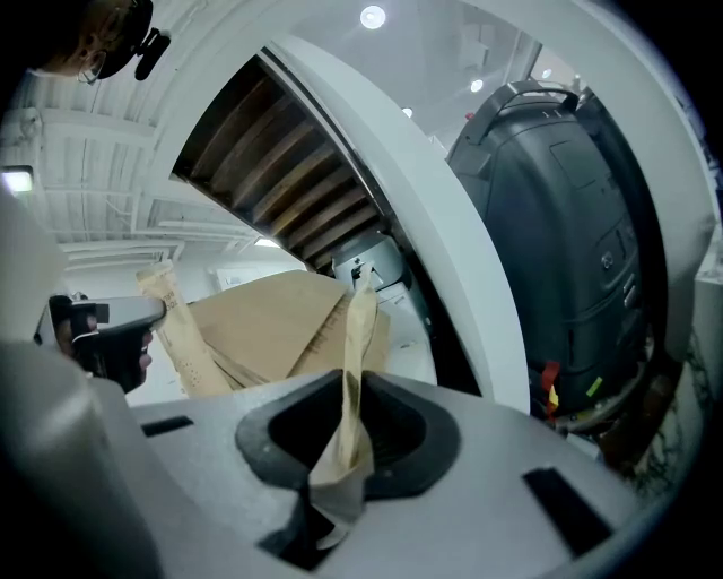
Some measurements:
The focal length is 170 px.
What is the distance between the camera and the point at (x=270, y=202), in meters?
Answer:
1.54
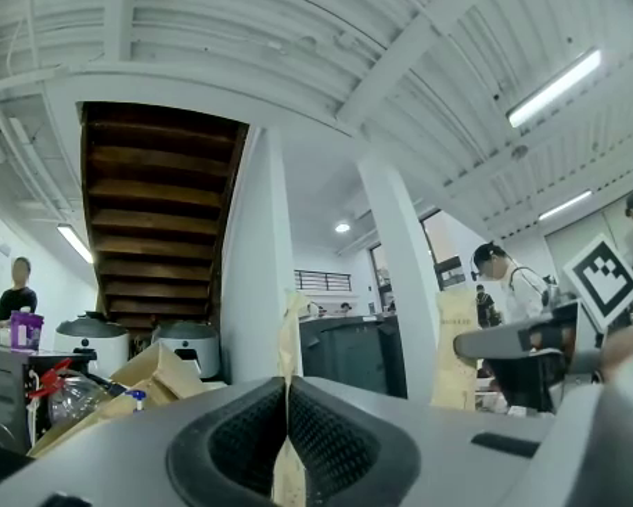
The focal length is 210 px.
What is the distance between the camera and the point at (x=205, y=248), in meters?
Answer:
1.88
